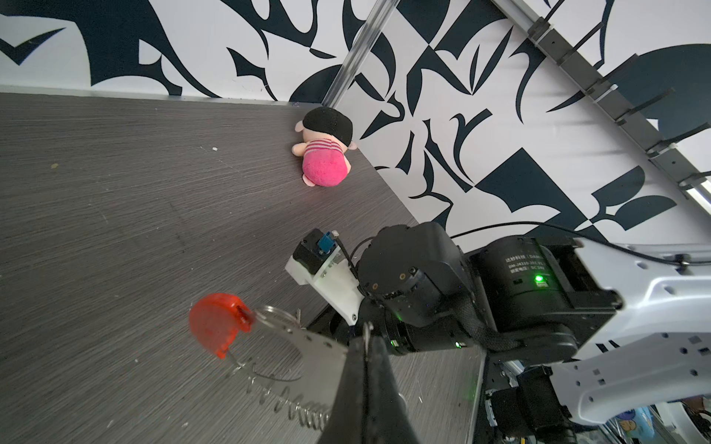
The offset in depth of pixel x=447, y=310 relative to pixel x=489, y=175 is -45.1 centimeters.
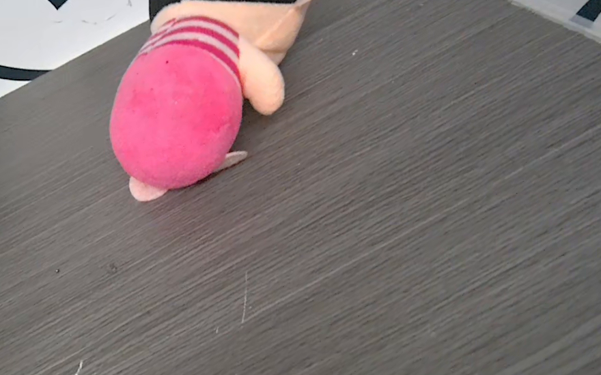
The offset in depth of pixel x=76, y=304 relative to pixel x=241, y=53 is -4.1 centimeters.
